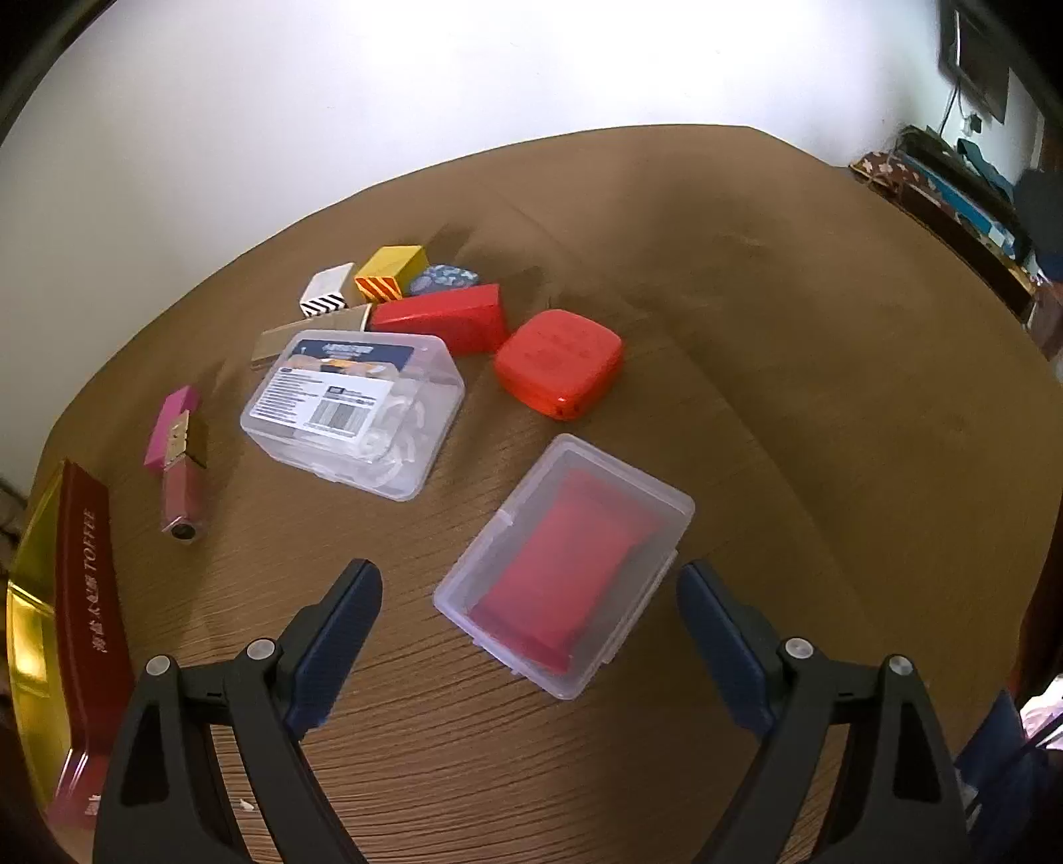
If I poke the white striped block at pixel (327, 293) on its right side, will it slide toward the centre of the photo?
No
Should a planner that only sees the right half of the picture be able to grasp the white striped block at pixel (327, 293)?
No
